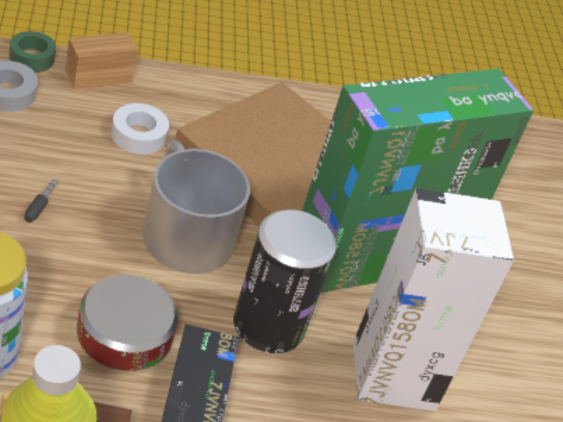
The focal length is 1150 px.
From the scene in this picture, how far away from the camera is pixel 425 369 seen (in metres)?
0.987

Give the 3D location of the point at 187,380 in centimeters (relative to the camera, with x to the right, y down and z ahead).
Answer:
(-7.6, 13.8, 94.3)

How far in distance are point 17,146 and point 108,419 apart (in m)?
0.363

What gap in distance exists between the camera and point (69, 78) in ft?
4.053

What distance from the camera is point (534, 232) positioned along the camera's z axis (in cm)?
122.5

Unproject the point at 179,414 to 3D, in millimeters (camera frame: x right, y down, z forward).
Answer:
(-81, 160, 919)

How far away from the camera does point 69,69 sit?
1230 millimetres

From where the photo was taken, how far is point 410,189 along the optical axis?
103.2 cm

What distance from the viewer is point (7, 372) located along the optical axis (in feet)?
3.097

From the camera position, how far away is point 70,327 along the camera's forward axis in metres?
1.000

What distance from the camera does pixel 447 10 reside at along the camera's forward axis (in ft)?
9.039

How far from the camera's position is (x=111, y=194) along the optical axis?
3.693 feet

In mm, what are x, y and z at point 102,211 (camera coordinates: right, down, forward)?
(-173, 1, 1107)
